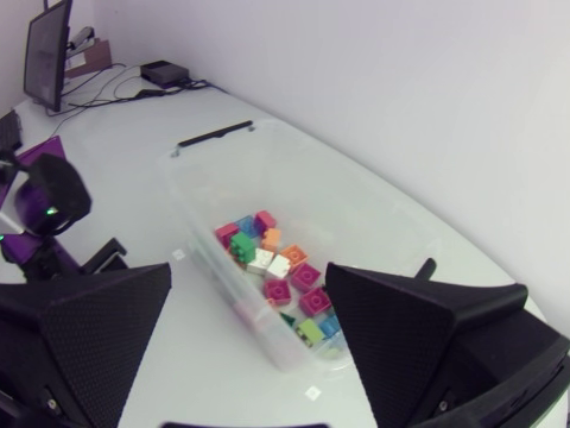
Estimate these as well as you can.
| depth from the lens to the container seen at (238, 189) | 39.1 centimeters |
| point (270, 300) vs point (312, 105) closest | point (270, 300) |
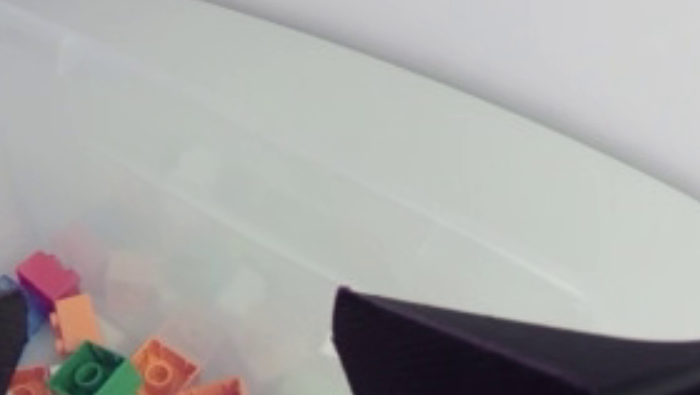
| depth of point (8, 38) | 18.8 centimeters |
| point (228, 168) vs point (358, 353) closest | point (358, 353) |
